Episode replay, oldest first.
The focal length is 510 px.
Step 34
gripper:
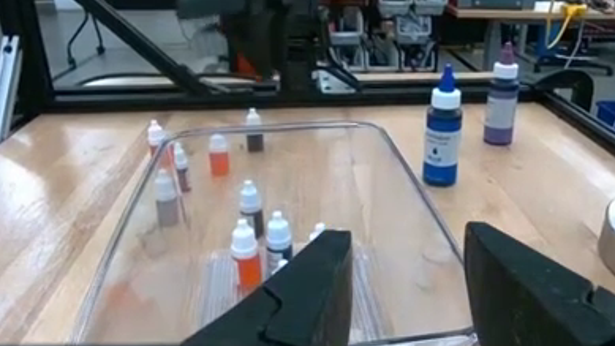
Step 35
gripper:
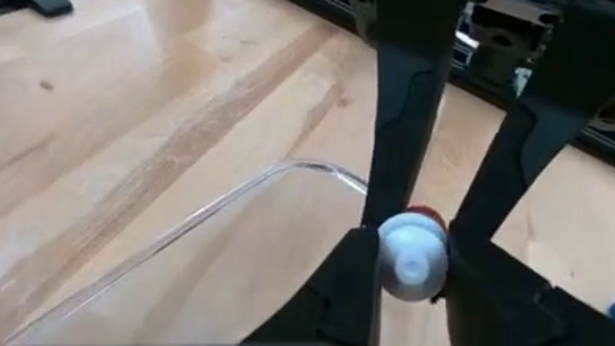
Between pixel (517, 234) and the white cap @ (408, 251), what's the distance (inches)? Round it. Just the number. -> 12
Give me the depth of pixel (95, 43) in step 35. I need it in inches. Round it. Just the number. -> 15
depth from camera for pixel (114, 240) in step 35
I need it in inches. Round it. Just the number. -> 10
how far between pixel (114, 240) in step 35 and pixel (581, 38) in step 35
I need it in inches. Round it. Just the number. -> 9
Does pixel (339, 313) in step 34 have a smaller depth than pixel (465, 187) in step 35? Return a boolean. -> true
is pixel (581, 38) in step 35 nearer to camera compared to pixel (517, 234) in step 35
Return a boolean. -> true
